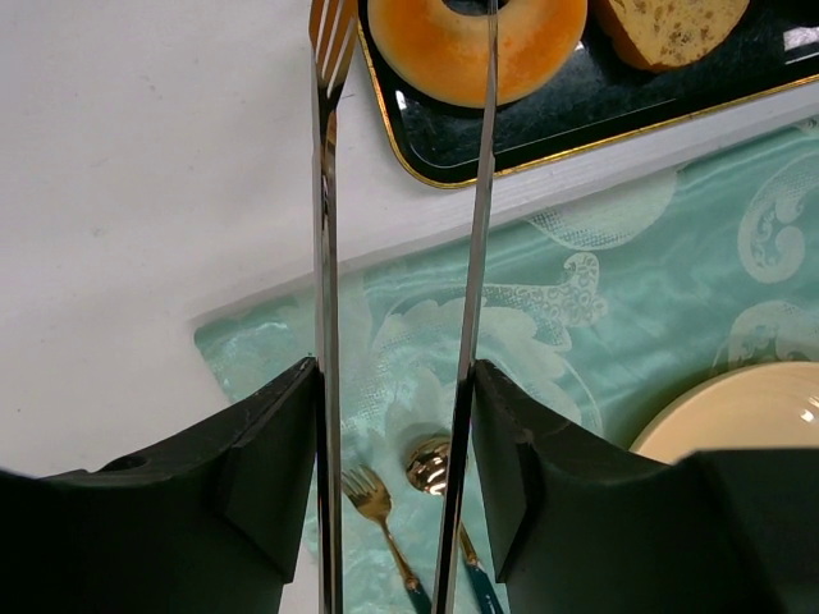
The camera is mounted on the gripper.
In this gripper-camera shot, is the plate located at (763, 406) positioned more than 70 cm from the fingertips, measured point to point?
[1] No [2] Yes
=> 1
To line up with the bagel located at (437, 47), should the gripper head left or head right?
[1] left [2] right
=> 2
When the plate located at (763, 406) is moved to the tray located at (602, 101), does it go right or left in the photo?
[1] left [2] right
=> 1
